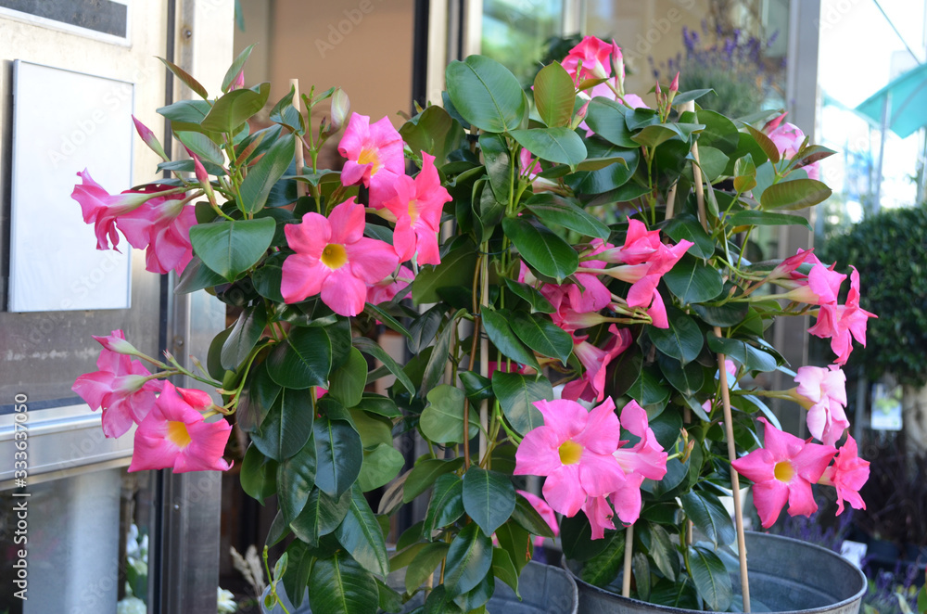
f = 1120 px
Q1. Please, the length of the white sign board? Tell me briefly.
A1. Maybe 247 mm.

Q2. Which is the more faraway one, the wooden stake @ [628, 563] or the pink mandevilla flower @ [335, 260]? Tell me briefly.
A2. I'd go with the wooden stake.

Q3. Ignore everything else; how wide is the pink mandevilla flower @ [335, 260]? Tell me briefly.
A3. 79 mm

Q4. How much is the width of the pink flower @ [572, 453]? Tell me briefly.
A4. Around 83 mm across.

